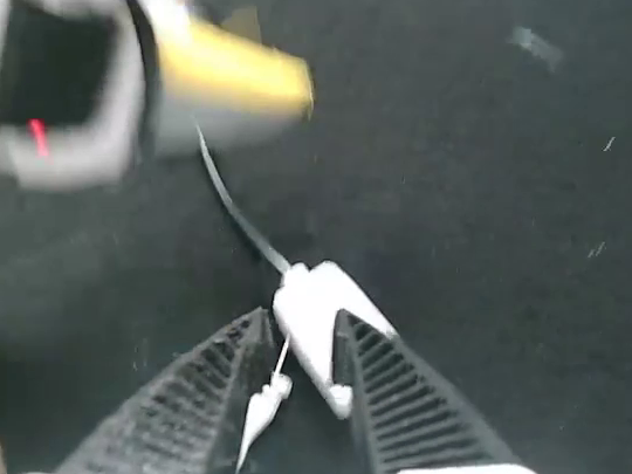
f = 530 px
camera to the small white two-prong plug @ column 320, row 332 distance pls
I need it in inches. Around 7.0in.
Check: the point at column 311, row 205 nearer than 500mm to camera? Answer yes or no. Yes
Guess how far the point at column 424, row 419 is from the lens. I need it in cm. About 8.9cm.
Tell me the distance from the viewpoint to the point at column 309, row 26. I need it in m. I'd say 0.282m.
